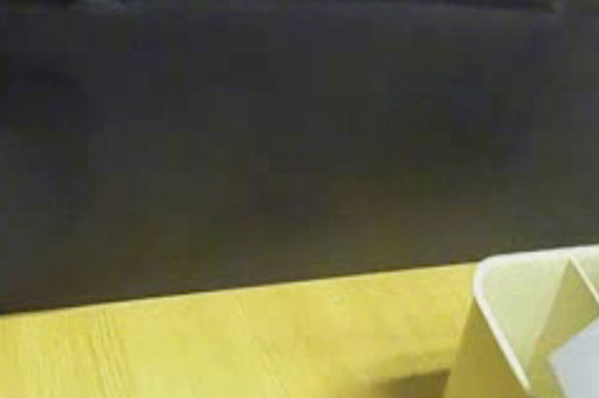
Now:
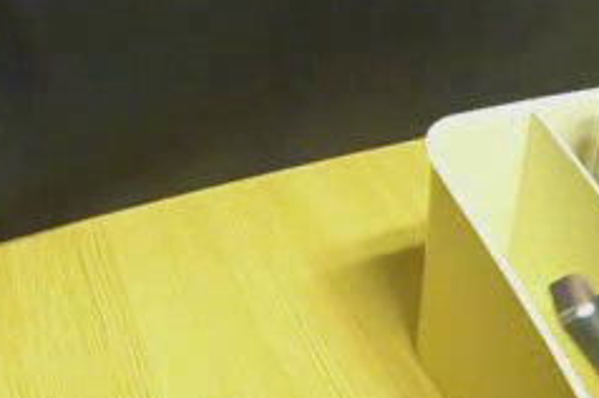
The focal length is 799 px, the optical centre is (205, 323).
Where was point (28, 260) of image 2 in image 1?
[37, 333]
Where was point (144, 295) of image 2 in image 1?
[152, 385]
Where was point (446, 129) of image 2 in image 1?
[492, 268]
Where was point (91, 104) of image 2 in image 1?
[137, 188]
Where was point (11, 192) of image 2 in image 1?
[36, 263]
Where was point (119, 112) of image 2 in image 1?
[161, 200]
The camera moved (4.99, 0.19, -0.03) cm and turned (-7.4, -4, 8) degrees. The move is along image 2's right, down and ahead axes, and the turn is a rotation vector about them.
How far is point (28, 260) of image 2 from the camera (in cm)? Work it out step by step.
In image 1: (37, 333)
Lens distortion: too large to triangulate
Estimated depth ≈ 64.0 cm
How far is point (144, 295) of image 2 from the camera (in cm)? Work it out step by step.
In image 1: (152, 385)
Lens distortion: too large to triangulate
Estimated depth ≈ 60.4 cm
